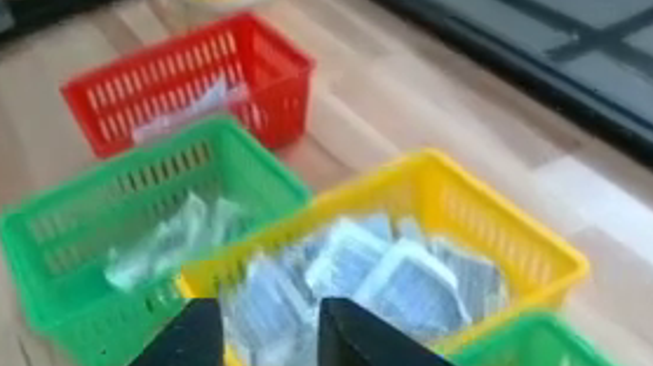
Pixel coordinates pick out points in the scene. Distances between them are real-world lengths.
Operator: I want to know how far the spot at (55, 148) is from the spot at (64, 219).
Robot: 0.144 metres
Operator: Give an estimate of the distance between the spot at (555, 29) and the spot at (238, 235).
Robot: 1.866 metres
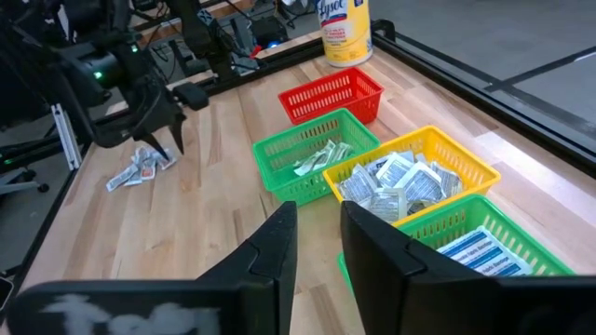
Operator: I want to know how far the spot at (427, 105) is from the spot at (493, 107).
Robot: 0.091 metres
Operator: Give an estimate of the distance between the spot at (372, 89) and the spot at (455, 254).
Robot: 0.298 metres
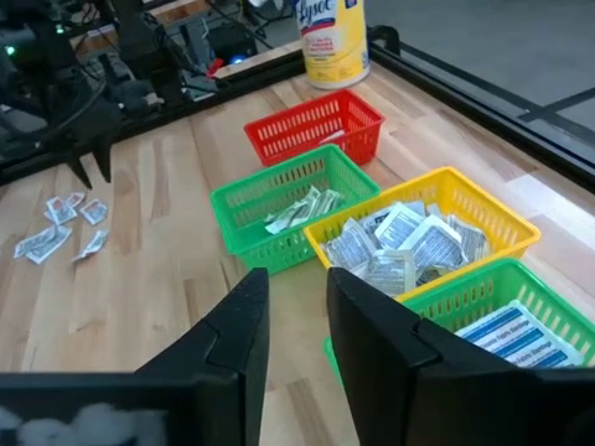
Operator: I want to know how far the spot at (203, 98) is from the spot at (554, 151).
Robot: 0.535 metres
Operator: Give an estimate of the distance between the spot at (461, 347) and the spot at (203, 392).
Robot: 0.049 metres
